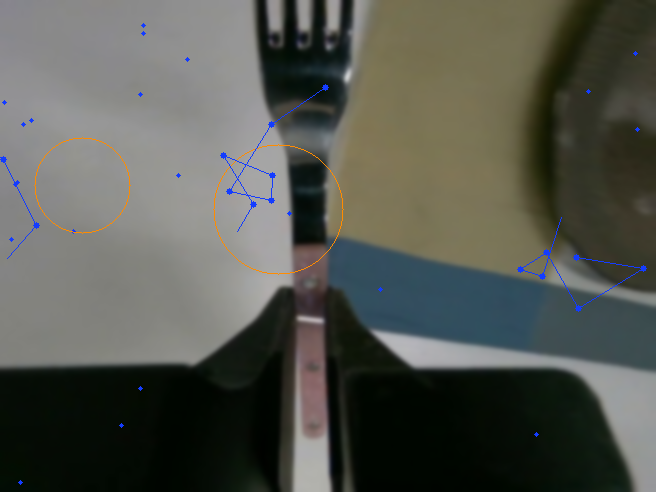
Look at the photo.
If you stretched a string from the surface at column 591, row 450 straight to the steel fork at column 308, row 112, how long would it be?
99 millimetres
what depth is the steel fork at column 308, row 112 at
110 millimetres
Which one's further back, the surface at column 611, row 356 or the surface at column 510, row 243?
the surface at column 611, row 356
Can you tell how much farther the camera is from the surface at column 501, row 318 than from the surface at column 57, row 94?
87 millimetres
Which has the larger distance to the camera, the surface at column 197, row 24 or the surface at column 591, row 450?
the surface at column 197, row 24
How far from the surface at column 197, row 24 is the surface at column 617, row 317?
363 millimetres
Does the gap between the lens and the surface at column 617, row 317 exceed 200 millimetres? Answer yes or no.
yes
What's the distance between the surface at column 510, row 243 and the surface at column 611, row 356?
150 millimetres
